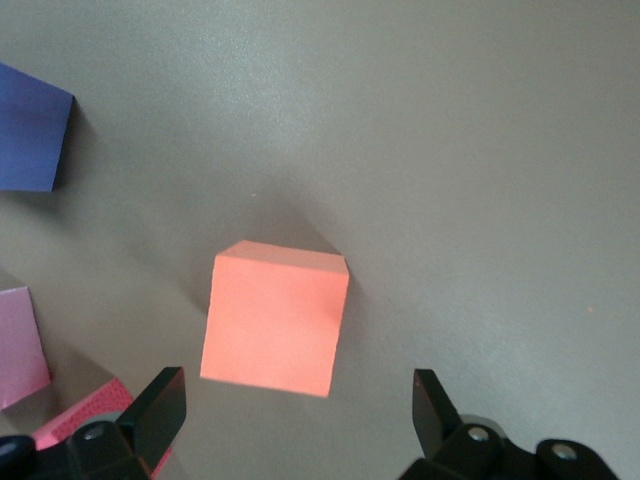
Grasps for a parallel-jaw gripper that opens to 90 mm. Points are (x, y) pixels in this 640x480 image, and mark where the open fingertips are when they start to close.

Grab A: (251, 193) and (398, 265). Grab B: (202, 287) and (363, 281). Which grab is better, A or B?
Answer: B

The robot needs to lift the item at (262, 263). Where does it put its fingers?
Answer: [[203, 297], [356, 320]]

